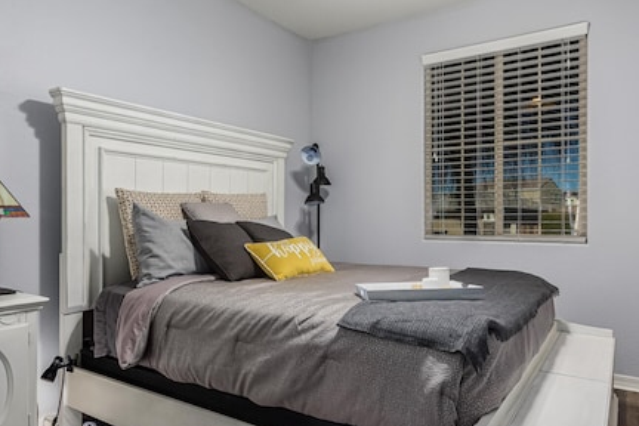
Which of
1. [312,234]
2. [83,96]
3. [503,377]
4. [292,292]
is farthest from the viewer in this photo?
[312,234]

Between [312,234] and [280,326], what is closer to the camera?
[280,326]

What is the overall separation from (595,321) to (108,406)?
2813 mm

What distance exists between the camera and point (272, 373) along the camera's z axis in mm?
1572

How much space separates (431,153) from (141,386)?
8.35 ft

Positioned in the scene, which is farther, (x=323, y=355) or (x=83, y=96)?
(x=83, y=96)

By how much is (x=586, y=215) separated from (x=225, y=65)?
2757 millimetres

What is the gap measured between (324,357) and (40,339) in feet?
5.67

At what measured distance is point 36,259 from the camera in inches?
96.0

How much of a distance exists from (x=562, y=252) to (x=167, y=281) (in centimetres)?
244

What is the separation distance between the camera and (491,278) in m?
2.12

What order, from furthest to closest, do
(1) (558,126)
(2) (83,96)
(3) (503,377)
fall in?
(1) (558,126)
(2) (83,96)
(3) (503,377)

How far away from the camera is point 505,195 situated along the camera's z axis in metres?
3.19

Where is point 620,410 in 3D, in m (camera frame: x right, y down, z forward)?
(1.68, 1.10, 2.35)

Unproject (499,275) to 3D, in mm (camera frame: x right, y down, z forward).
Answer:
(919, 322, 2222)

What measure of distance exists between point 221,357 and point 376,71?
284 centimetres

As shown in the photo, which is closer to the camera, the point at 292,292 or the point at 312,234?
the point at 292,292

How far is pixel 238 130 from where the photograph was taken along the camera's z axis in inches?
128

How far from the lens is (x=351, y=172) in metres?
3.97

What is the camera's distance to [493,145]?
3.24m

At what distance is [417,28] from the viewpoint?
11.8 feet

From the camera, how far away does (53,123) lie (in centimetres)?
251

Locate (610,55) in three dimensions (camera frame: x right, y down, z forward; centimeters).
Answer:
(187, -101, 274)
